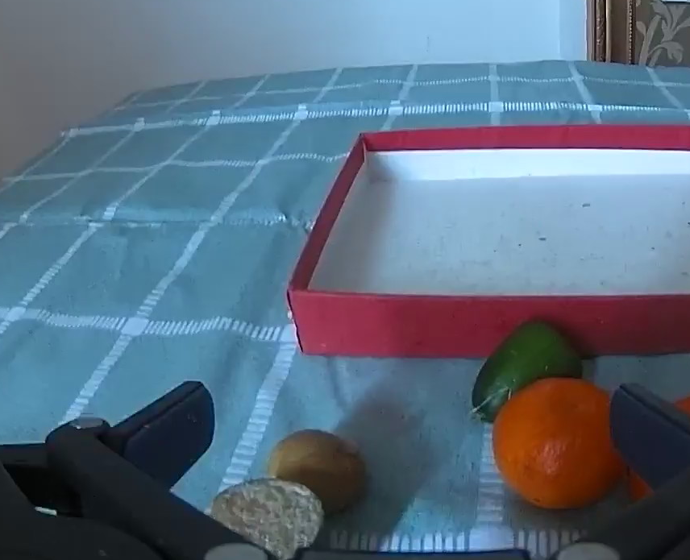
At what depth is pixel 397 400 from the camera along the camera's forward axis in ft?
0.757

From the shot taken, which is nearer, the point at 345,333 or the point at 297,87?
the point at 345,333

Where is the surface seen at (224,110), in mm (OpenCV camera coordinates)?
(-123, -167, 579)

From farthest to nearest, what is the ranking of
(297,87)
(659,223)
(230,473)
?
1. (297,87)
2. (659,223)
3. (230,473)

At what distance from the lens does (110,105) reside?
0.909 m

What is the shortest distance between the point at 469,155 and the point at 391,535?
0.268 m

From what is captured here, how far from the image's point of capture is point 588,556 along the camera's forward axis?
0.061 meters

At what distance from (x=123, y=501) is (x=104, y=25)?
3.103ft

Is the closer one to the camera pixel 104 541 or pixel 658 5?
pixel 104 541

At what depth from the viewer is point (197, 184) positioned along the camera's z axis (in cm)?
44.2

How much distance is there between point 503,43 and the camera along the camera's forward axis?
0.875m

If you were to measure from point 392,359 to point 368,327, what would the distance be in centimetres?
2.0

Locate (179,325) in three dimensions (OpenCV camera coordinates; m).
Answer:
(-0.083, 0.023, 0.291)

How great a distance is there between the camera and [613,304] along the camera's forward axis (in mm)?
210

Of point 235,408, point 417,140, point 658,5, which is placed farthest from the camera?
point 658,5

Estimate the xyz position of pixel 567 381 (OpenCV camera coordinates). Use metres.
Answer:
(0.070, 0.033, 0.179)

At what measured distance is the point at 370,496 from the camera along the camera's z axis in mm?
194

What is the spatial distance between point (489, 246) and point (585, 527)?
17.4 cm

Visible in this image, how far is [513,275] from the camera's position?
288mm

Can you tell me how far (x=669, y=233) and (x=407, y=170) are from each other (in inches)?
6.84

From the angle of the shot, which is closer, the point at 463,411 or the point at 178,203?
the point at 463,411

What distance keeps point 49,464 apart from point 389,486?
129 mm

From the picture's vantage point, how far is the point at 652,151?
353 millimetres
